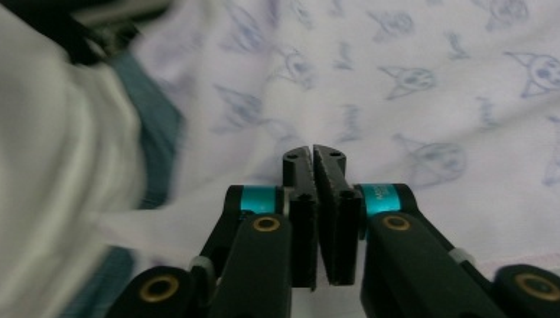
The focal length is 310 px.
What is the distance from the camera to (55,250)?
21.3cm

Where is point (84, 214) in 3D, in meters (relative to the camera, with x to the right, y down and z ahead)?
(-0.150, 0.043, 0.237)

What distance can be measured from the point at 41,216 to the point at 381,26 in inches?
10.11

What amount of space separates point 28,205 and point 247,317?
0.232 meters

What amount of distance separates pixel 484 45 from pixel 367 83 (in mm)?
65

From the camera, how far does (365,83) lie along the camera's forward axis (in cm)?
17.3

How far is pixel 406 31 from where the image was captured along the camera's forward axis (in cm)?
17.8

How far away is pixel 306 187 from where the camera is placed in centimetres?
8.9

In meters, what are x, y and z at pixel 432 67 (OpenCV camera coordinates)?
(0.082, -0.050, 0.170)

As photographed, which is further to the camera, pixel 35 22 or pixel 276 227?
pixel 35 22

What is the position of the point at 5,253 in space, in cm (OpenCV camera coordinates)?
(-17.3, 6.0, 19.5)

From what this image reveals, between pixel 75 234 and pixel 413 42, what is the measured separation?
0.861 feet

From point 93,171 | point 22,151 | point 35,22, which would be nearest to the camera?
point 22,151

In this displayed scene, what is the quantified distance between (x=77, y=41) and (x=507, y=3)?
0.476 meters

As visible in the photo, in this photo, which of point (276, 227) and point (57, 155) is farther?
point (57, 155)

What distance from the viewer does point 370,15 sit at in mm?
182

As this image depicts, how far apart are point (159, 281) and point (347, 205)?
4.7 centimetres

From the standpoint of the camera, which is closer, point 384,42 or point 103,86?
point 384,42

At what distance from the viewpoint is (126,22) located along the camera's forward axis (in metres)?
1.145

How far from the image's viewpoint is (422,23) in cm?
17.8

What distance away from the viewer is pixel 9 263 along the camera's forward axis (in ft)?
0.646

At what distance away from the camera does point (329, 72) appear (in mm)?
177

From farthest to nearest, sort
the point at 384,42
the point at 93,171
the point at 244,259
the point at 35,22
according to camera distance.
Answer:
the point at 35,22
the point at 93,171
the point at 384,42
the point at 244,259
